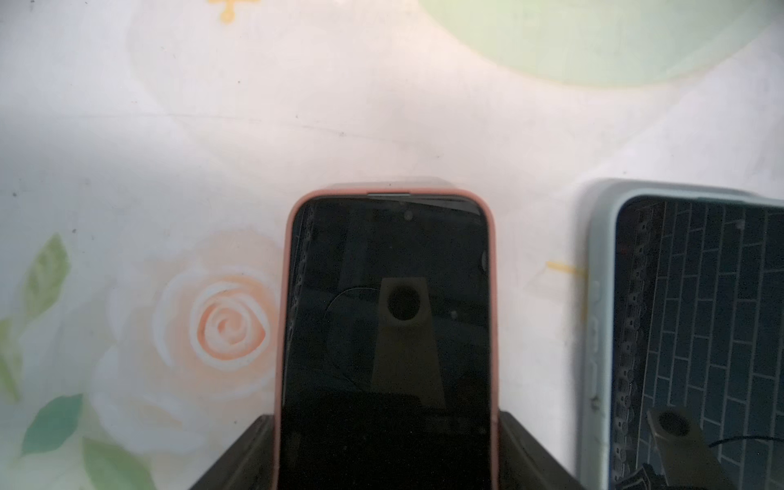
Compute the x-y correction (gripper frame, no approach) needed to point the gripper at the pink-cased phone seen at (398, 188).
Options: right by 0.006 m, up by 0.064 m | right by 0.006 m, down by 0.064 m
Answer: right by 0.006 m, up by 0.064 m
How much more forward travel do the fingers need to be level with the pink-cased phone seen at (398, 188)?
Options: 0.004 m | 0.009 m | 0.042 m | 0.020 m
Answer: 0.042 m
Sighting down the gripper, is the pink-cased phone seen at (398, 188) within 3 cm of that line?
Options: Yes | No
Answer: No
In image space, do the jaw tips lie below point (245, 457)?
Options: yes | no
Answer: no
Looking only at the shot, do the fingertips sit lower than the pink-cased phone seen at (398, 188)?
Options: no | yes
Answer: yes
